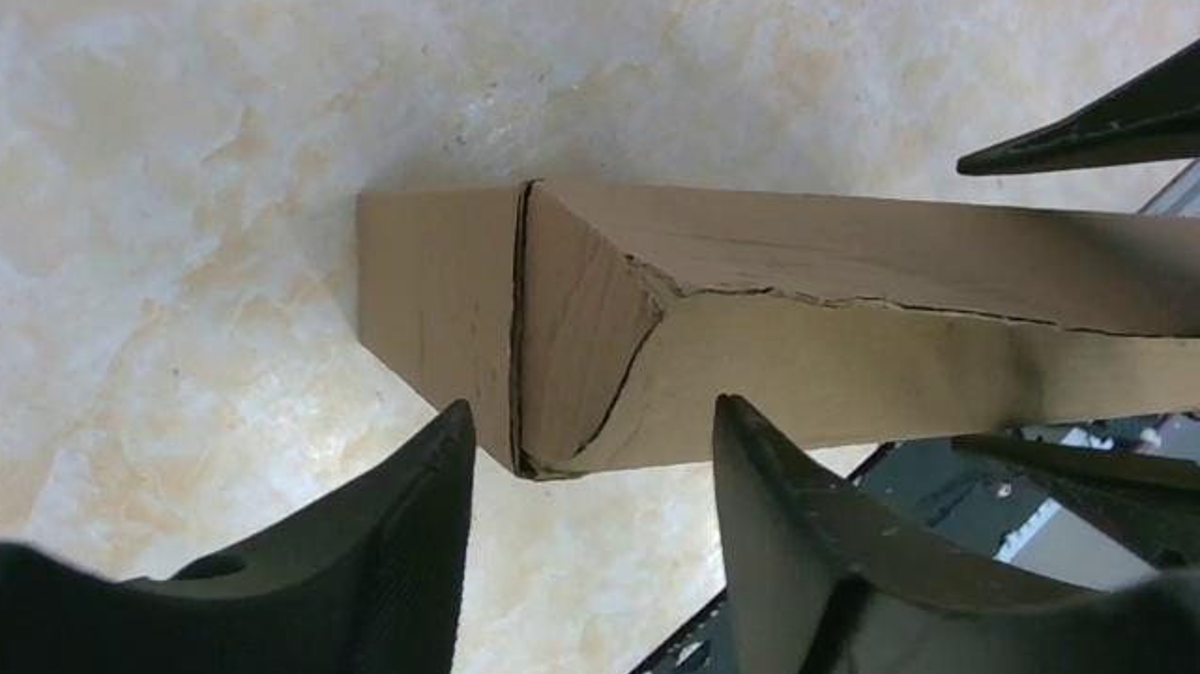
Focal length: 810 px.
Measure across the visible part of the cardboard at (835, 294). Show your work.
True size ~ 6.2 cm
Edges: (835, 197), (835, 444)
Apparent size = 444 - 197 = 247 px
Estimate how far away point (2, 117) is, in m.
0.271
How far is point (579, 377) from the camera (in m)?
0.151
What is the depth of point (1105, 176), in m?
0.532
